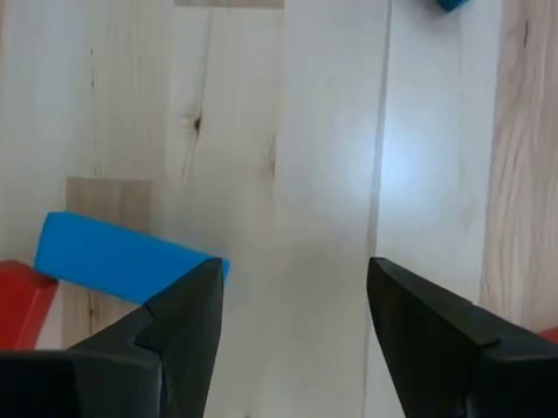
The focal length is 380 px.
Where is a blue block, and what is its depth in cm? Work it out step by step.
Position in the image: (119, 261)
Opposite edges: (111, 295), (132, 230)
Apparent span = √((132 - 111)² + (295 - 230)²) = 68 px
Actual span ≈ 2.7 cm
Distance = focal length · actual span / apparent span = 380 · 2.7 / 68 = 15.1 cm
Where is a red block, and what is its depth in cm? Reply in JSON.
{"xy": [1, 309], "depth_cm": 15.1}
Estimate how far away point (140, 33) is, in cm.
15.9
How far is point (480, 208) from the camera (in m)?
0.153
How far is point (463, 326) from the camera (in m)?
0.066
